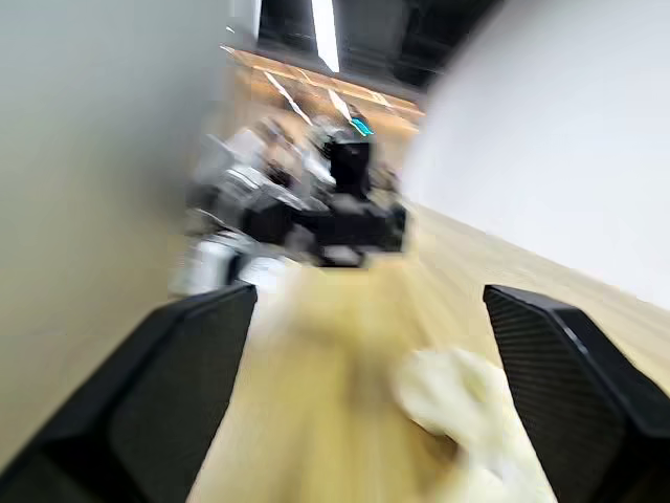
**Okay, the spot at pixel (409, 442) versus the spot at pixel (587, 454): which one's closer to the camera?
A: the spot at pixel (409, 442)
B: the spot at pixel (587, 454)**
B

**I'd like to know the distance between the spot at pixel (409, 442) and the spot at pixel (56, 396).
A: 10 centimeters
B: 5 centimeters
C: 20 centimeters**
C

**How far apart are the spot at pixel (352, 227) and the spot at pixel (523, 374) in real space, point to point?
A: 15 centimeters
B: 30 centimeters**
A

